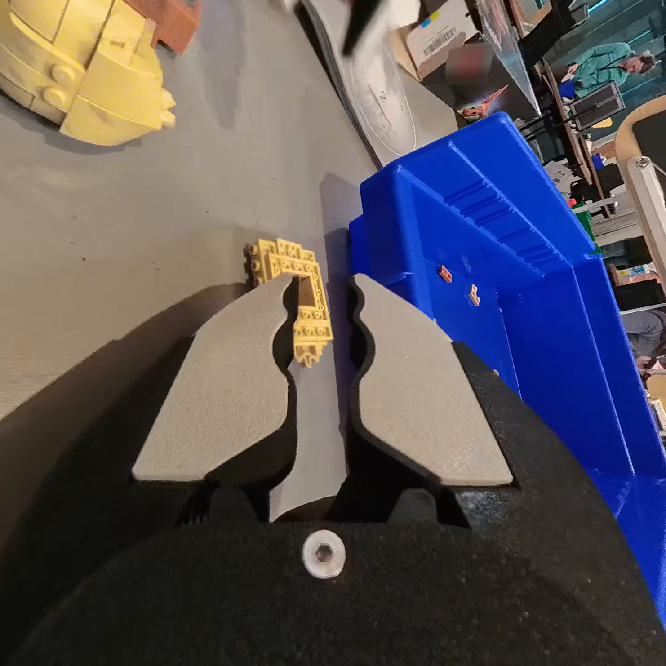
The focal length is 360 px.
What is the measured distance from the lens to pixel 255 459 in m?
0.07

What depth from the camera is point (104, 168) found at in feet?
0.41

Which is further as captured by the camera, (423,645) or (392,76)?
(392,76)

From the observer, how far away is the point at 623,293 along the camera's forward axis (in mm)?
2028

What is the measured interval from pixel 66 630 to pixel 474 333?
34.0 centimetres

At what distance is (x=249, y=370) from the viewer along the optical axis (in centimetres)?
8.5

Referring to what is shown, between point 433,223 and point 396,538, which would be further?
point 433,223

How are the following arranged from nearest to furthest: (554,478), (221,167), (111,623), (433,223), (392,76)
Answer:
1. (111,623)
2. (554,478)
3. (221,167)
4. (433,223)
5. (392,76)

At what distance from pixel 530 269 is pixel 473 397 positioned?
1.075 ft

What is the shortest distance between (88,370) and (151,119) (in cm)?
8.4

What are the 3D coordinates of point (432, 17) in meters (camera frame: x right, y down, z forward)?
(0.105, -0.333, 0.354)

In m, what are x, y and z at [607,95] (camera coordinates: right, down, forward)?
(2.239, -1.949, 2.839)

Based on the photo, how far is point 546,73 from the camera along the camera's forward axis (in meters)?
3.44

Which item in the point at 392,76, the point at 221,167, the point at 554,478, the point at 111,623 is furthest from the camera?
the point at 392,76

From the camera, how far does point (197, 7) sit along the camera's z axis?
14.7cm

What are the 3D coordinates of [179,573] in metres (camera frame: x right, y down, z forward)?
(-0.020, 0.031, 0.050)

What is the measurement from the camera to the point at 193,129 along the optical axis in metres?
0.16

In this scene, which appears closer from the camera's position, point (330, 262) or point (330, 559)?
point (330, 559)

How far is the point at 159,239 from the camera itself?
13.6cm

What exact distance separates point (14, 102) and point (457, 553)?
6.63 inches

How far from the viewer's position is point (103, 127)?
109 mm

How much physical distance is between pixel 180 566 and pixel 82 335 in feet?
0.30

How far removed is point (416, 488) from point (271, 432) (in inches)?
1.11
